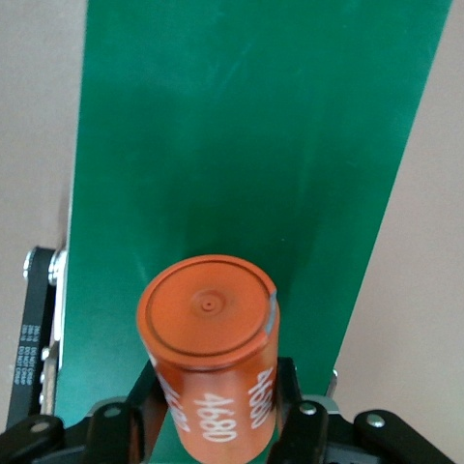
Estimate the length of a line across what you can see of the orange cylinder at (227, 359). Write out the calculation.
Physical span ≈ 4.1 cm
Edges: (150, 359), (276, 359)
Apparent span = 276 - 150 = 126 px
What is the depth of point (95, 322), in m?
0.185
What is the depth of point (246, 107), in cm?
16.3
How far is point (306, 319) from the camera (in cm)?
19.9
